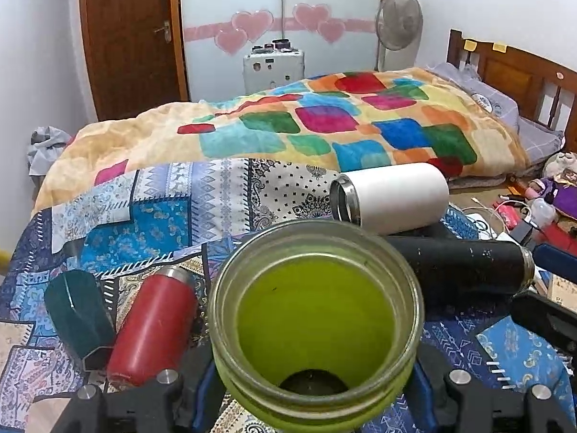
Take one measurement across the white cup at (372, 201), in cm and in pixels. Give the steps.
Actual size ~ 15.1 cm
Edges: (330, 207), (449, 193)
Size in the image = sqrt((449 - 330)**2 + (207 - 193)**2) = 120 px
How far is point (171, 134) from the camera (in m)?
0.583
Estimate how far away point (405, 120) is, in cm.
80.5
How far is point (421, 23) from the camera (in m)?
1.412
